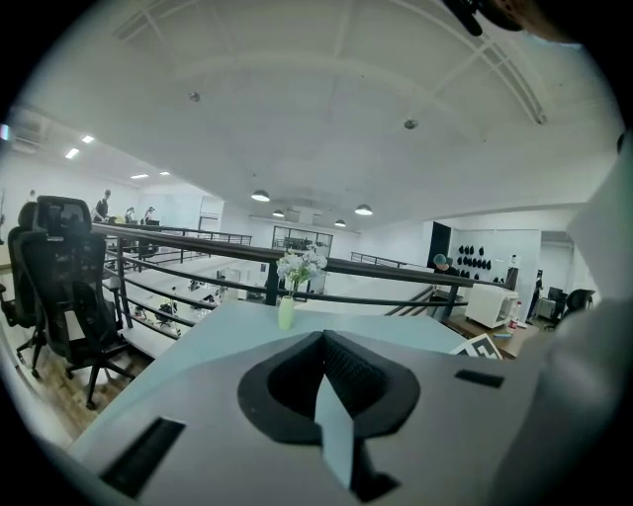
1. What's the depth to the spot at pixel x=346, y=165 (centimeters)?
Looks like 338.5 cm.
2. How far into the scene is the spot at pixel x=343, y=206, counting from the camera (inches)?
The spot at pixel x=343, y=206 sits about 222.4 in away.
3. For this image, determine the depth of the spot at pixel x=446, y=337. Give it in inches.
I'd estimate 21.0 in.
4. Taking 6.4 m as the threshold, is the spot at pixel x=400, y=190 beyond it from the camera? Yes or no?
No
